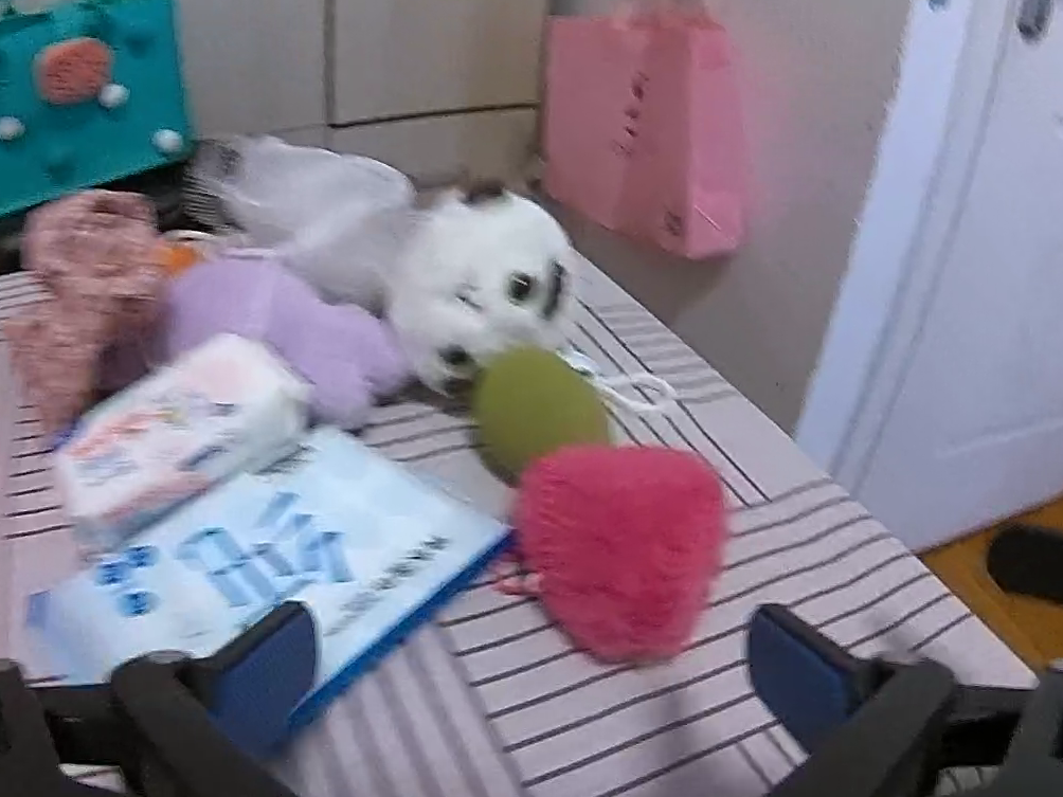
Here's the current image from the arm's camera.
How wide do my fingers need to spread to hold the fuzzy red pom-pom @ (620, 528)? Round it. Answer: 5 cm
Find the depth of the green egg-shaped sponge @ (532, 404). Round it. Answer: 25 cm
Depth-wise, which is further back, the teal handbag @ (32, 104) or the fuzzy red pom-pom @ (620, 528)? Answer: the teal handbag
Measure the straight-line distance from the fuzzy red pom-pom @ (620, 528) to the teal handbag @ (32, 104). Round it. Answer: 80 cm
